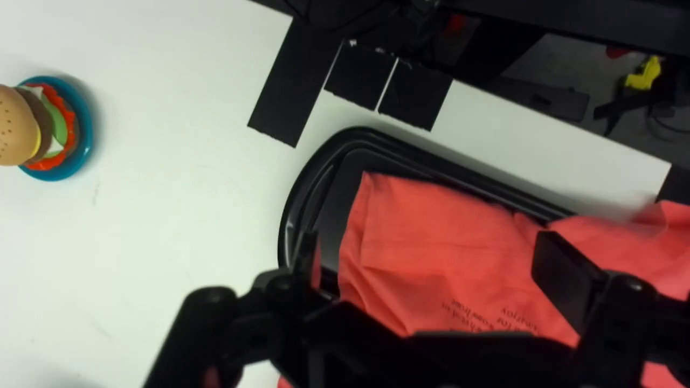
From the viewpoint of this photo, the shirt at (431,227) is 0.328 m away.
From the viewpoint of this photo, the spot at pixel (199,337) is 0.093 m away.
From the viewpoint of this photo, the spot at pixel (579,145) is 0.324 m away.
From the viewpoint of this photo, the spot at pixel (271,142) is 0.358 m away.
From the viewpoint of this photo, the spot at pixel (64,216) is 0.391 m away.
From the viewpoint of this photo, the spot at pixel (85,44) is 0.376 m away.
